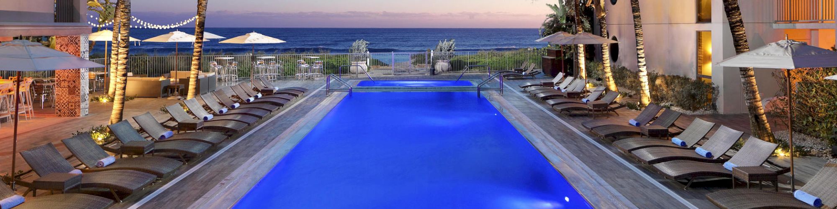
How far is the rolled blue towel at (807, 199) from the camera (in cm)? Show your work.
Endpoints: (793, 192), (822, 205)
Physical size ≈ 30.6 cm
Apparent size = √((822 − 793)² + (205 − 192)²) = 32 px
Focal length ≈ 620 px
Distance = focal length × physical size ÷ apparent size = 620 × 30.6 ÷ 32 = 592.9 cm
